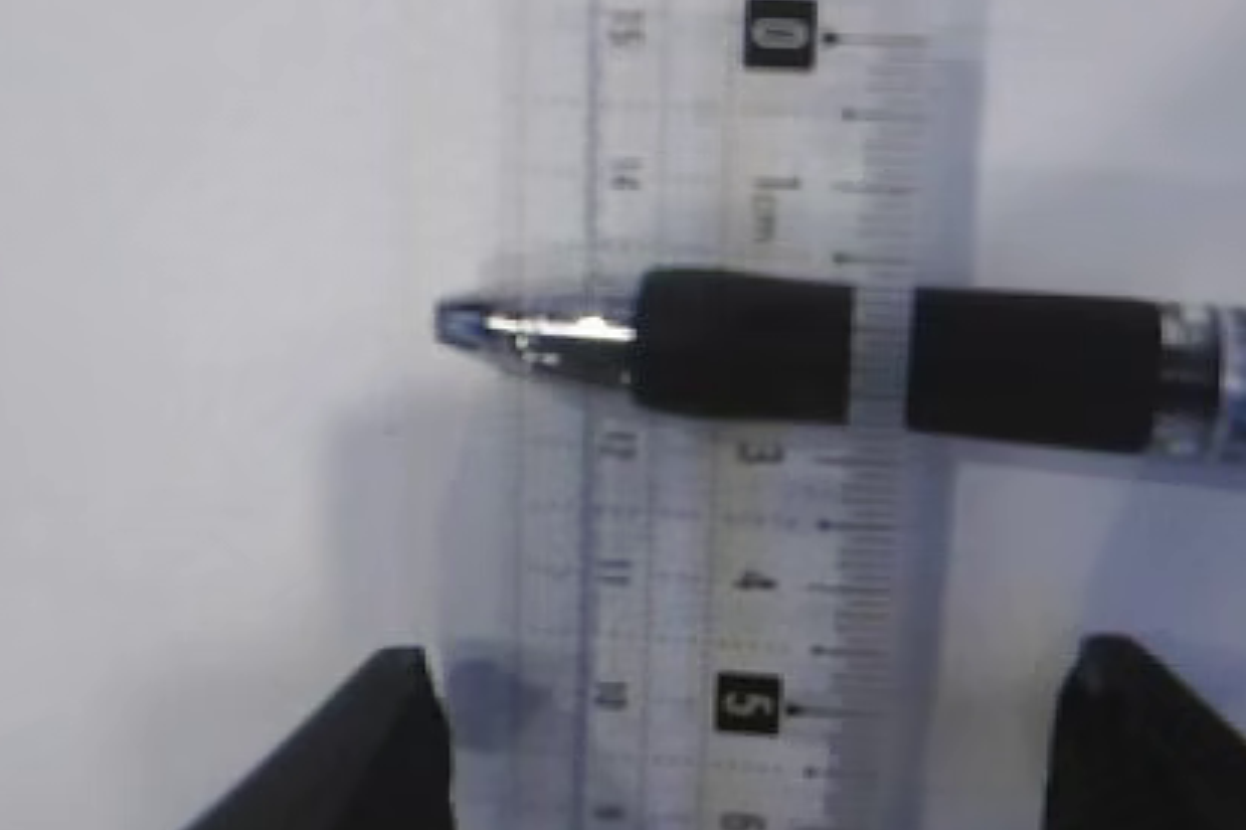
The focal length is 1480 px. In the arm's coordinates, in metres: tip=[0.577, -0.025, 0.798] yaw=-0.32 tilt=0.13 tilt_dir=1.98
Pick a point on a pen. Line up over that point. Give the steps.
Pen: at (1084, 372)
Spot straight below the gripper: (736, 685)
Offset right in the image ≈ 0.025 m
Offset up in the image ≈ 0.028 m
Image right, in the arm's axes = (cos(yaw), sin(yaw)) = (cos(-0.32), sin(-0.32)) = (0.949, -0.315)
Image up, in the arm's axes = (-sin(yaw), cos(yaw)) = (0.315, 0.949)
Move = offset right · image right + offset up · image up = 0.025 · (0.949, -0.315) + 0.028 · (0.315, 0.949) = (0.033, 0.019) m
Target = tip + move = (0.577, -0.025) + (0.033, 0.019) = (0.610, -0.006) m
Distance to move = √(0.033² + 0.019²) = 0.038 m
Lined up before moving (within 0.02 m)? 0.038 ≥ 0.02, so no
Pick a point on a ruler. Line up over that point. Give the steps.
Ruler: at (740, 86)
Spot straight below the gripper: (736, 685)
Offset right in the image ≈ 0.000 m
Offset up in the image ≈ 0.047 m
Image right, in the arm's axes = (cos(yaw), sin(yaw)) = (cos(-0.32), sin(-0.32)) = (0.949, -0.315)
Image up, in the arm's axes = (-sin(yaw), cos(yaw)) = (0.315, 0.949)
Move = offset right · image right + offset up · image up = 0.000 · (0.949, -0.315) + 0.047 · (0.315, 0.949) = (0.015, 0.045) m
Target = tip + move = (0.577, -0.025) + (0.015, 0.045) = (0.592, 0.020) m
Distance to move = √(0.015² + 0.045²) = 0.047 m
Lined up before moving (within 0.02 m)? 0.047 ≥ 0.02, so no
